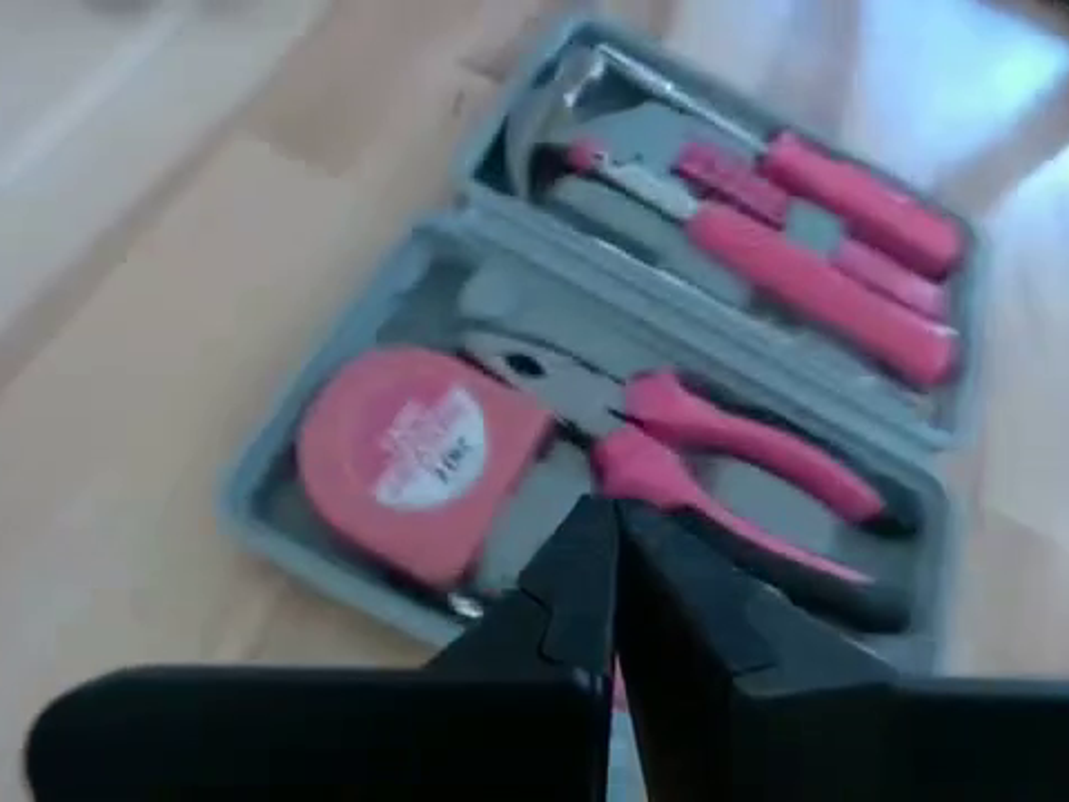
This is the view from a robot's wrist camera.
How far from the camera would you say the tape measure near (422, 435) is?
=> 8.2 inches
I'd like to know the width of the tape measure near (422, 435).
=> 2.4 inches
